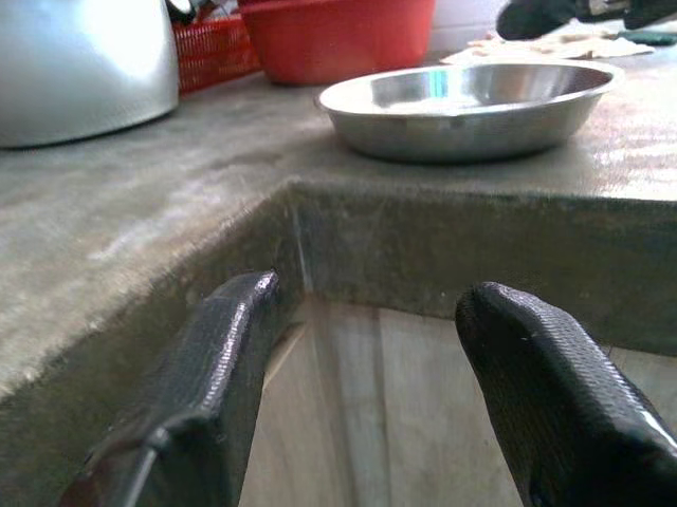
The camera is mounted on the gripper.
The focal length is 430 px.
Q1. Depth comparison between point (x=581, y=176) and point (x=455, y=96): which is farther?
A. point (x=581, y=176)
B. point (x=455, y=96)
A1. B. point (x=455, y=96)

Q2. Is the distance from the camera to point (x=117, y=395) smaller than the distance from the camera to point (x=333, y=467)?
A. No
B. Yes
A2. B. Yes

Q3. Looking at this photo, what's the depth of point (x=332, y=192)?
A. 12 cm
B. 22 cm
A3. B. 22 cm

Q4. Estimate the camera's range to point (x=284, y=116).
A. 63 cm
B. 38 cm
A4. B. 38 cm

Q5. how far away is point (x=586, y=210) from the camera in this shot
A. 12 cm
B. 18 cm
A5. B. 18 cm

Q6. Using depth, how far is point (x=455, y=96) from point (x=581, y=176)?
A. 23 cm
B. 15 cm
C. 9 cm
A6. B. 15 cm

